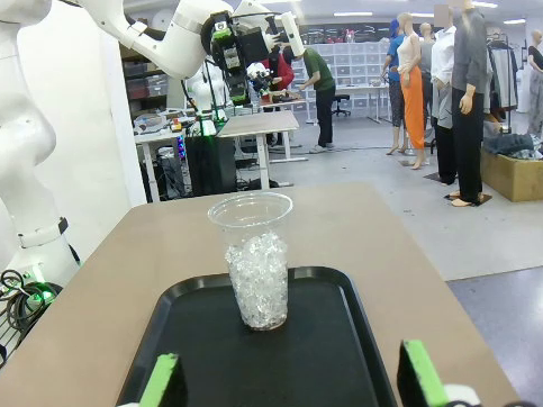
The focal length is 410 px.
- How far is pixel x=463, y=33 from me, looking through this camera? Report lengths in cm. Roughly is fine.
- About 268 cm from the camera.
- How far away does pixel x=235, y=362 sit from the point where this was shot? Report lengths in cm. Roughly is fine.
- Around 40 cm.
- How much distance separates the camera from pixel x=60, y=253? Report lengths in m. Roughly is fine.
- Roughly 0.83 m from the viewpoint.
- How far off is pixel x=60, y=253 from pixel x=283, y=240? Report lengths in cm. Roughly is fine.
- It comes to 62 cm.
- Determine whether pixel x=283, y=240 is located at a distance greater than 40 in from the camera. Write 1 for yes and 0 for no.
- 0
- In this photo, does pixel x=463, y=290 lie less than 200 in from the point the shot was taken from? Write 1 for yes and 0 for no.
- 1
